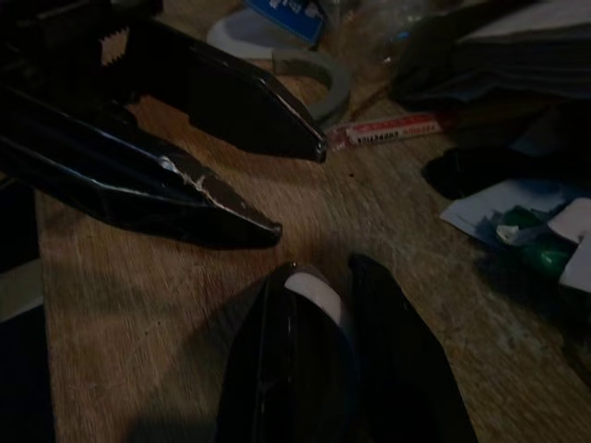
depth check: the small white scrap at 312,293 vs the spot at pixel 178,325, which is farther spot at pixel 178,325
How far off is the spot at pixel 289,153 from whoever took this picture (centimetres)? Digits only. 12.9
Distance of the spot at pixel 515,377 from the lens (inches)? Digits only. 4.1
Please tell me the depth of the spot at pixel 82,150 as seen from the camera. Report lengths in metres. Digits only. 0.081
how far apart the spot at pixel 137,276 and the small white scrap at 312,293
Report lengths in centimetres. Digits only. 7.5
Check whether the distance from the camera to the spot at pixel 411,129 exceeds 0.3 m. No
